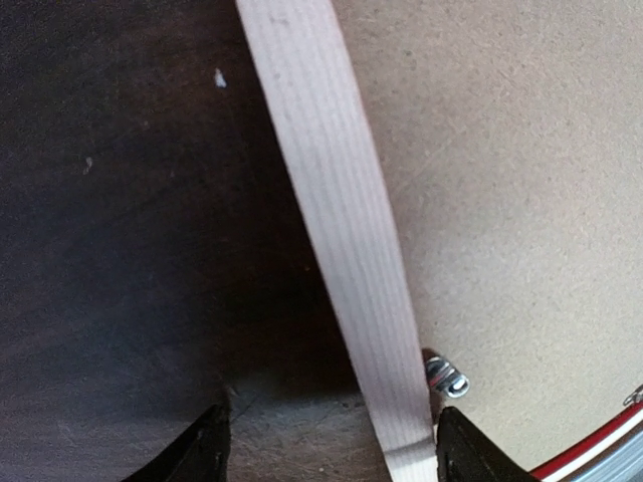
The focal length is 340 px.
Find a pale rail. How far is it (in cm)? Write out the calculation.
Location: (332, 181)
Edge pixels: (314, 247), (394, 223)
Apparent size = √((394 − 314)² + (247 − 223)²) = 84 px
Real size ≈ 1.8 cm
Depth = focal length × real size ÷ apparent size = 340 × 1.8 ÷ 84 = 7.3 cm
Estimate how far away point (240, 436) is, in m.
0.10
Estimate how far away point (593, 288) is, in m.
0.10
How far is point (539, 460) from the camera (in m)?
0.13
